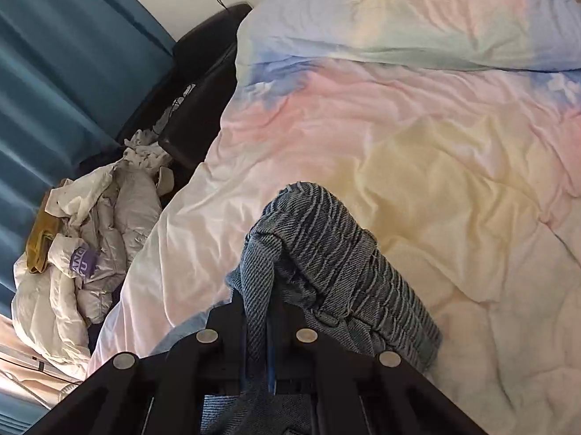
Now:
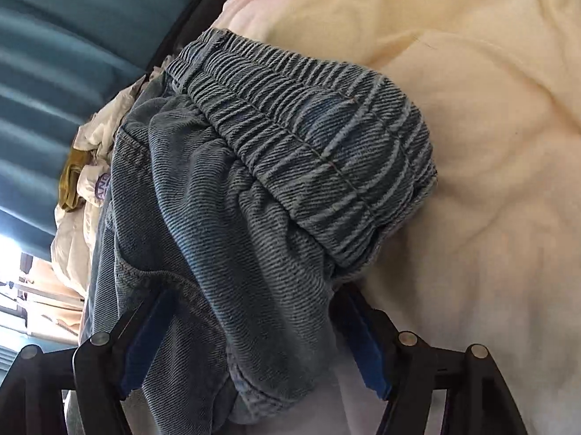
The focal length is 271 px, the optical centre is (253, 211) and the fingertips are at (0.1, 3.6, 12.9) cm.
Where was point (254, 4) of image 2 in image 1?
[276, 168]
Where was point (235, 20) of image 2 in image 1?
[253, 173]
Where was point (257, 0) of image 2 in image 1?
[276, 162]
